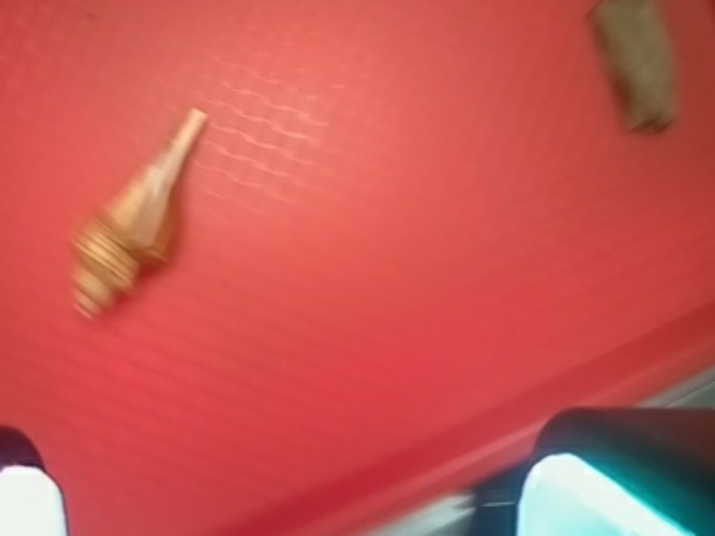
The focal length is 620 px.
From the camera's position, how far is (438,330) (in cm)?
25.9

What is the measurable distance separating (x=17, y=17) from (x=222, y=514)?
219 millimetres

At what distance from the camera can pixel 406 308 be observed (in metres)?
0.256

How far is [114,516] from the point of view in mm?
239

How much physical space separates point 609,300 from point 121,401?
20.6 cm

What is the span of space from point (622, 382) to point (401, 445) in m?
0.095

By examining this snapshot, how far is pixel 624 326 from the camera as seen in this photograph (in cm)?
27.3

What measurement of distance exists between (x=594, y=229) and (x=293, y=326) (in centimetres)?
13.3

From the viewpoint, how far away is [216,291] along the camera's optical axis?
0.243 metres

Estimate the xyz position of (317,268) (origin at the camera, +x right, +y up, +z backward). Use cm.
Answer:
(-1.6, 0.0, -24.9)

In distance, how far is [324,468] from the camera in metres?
0.253

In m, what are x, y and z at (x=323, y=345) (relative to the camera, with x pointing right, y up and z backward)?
(-0.014, -0.031, -0.251)

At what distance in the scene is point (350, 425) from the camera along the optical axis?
254mm

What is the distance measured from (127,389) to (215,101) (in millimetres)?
121

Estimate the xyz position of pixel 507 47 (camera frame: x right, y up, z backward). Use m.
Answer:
(0.063, 0.092, -0.260)

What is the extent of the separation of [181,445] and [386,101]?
6.40 inches

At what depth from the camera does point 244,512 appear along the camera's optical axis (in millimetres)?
248

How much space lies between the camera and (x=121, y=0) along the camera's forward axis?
0.762 ft
